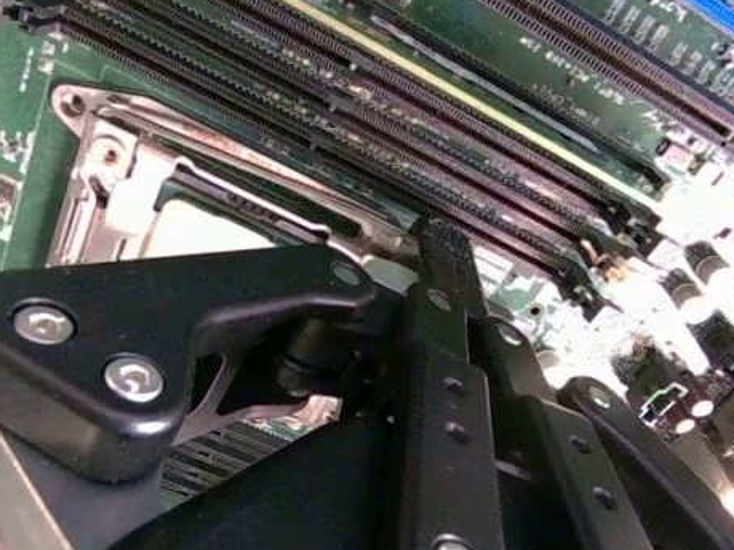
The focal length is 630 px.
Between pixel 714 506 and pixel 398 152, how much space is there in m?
0.096

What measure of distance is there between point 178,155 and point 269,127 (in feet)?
0.074

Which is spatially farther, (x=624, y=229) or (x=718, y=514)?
(x=624, y=229)

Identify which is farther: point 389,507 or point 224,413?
point 224,413

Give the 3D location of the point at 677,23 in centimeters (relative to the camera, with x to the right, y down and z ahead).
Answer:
(6.7, -5.4, 13.5)

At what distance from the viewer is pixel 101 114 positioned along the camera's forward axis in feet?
0.483

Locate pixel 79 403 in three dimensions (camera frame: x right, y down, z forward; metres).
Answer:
(-0.030, 0.014, 0.067)

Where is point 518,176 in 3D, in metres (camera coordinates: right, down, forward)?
(0.036, -0.023, 0.151)

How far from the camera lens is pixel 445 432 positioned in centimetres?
8.1

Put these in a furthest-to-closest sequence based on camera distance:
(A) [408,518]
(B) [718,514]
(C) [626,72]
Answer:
(C) [626,72], (B) [718,514], (A) [408,518]

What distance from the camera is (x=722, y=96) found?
142 millimetres

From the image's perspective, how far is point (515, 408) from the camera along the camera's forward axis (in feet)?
0.331

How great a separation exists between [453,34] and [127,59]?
7.1cm

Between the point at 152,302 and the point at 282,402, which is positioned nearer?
the point at 152,302

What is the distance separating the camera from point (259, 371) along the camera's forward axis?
10.9 cm

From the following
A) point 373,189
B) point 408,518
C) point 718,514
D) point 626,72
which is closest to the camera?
point 408,518

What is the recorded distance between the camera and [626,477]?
0.104 meters

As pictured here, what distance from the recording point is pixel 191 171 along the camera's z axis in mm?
152

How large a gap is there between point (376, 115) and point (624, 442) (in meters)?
0.086

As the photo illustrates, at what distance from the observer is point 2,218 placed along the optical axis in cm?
16.5

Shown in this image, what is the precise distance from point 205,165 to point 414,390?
0.290ft

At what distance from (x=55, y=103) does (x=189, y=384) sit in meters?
0.103

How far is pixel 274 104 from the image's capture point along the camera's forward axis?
0.475ft
